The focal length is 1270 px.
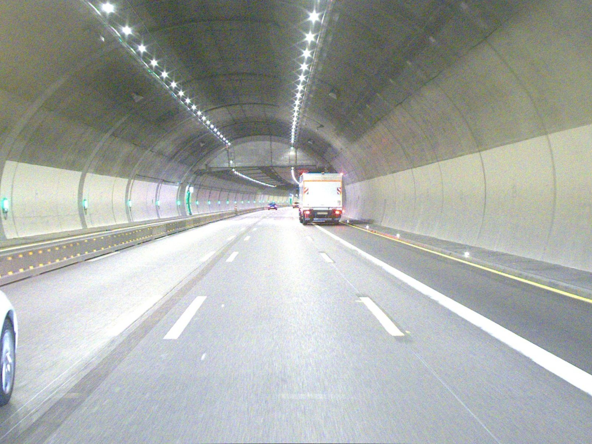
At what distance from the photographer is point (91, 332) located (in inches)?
590

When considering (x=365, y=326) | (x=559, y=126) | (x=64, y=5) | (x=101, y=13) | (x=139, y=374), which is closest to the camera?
(x=139, y=374)

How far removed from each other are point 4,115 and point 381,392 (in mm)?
33456

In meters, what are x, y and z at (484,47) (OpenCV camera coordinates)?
(4.65, -4.25, 31.19)

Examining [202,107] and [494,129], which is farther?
[202,107]

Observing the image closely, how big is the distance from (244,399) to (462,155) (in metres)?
36.3

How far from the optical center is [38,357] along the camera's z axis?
1244cm

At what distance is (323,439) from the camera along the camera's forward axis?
8.21 meters

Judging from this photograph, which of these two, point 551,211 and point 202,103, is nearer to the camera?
point 551,211

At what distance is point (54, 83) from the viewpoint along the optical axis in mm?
44416

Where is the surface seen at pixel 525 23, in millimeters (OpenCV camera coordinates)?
(4783, -4101, 26386)

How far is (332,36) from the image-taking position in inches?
1745

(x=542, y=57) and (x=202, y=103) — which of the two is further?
(x=202, y=103)

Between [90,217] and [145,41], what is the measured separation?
63.1 ft

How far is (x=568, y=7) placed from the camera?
23.1 metres

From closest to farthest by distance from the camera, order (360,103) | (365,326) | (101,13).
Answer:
1. (365,326)
2. (101,13)
3. (360,103)

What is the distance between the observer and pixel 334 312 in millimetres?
17742

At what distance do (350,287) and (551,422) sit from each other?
14.1 meters

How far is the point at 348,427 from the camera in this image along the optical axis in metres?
8.71

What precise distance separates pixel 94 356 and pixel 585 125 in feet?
55.2

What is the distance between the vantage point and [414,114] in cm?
5110

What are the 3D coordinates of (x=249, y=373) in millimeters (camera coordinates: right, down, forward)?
(-412, 1352, 11393)

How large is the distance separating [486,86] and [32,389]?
85.8 ft
